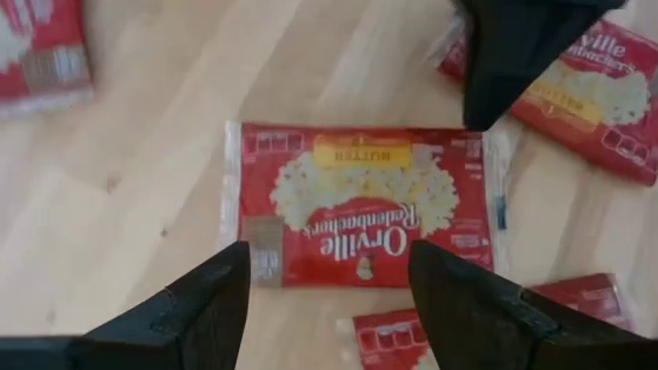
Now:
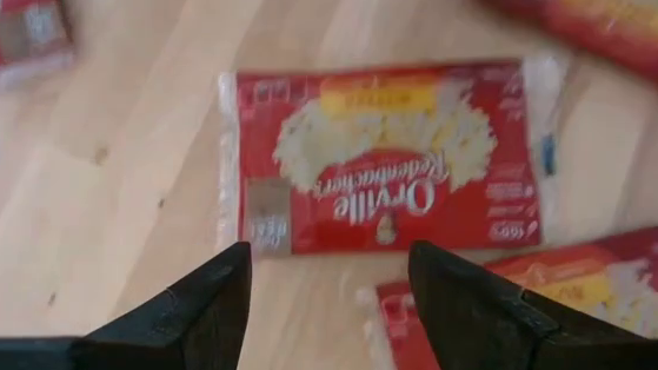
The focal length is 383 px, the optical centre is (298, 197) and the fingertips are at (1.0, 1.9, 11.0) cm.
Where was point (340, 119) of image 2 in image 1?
[330, 170]
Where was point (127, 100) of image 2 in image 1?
[140, 137]
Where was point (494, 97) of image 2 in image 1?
[459, 161]
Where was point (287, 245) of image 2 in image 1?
[278, 277]
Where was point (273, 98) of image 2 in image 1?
[273, 147]
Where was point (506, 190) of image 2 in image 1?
[466, 241]
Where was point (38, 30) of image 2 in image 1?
[63, 68]
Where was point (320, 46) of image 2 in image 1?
[315, 106]
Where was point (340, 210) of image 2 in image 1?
[326, 249]
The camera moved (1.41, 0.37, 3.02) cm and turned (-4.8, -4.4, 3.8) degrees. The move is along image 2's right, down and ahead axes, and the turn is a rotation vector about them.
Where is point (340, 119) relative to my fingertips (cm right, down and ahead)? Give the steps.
In image 1: (330, 170)
Lens distortion: small
Corrected for the turn = (330, 170) rotated by (4.8, 4.4, -3.8) degrees = (357, 134)
Disparity in x = 357 - 340 = 17 px
Pixels from centre = 357 - 298 = 59 px
Depth = (focal length × move right - pixels from centre × move ahead) / disparity = (383 × 1.41 - 59 × 3.02) / 17 = (540.03 - 178.18) / 17 = 361.85 / 17 = 21.3 cm
Right of the camera = (x - centre x) × depth / focal length = (340 - 298) × 21.3 / 383 = 2.3 cm
Down from the camera = (y - centre y) × depth / focal length = (119 - 197) × 21.3 / 383 = -4.3 cm
Offset = (right, down, depth) - fingertips = (2.3, -4.3, 21.3) - (1.0, 1.9, 11.0) = (1.3, -6.2, 10.3) cm
Would closing now pinch that exact spot? no
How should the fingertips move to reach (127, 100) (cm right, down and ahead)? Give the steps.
In image 1: (140, 137)
Lens distortion: small
Corrected for the turn = (140, 137) rotated by (4.8, 4.4, -3.8) degrees = (167, 115)
Disparity in x = 167 - 127 = 40 px
Pixels from centre = 167 - 298 = -131 px
Depth = (focal length × move right - pixels from centre × move ahead) / disparity = (383 × 1.41 - (-131) × 3.02) / 40 = (540.03 - (-395.62)) / 40 = 935.65 / 40 = 23.4 cm
Right of the camera = (x - centre x) × depth / focal length = (127 - 298) × 23.4 / 383 = -10.4 cm
Down from the camera = (y - centre y) × depth / focal length = (100 - 197) × 23.4 / 383 = -5.9 cm
Offset = (right, down, depth) - fingertips = (-10.4, -5.9, 23.4) - (1.0, 1.9, 11.0) = (-11.4, -7.8, 12.4) cm
Would closing now pinch that exact spot? no
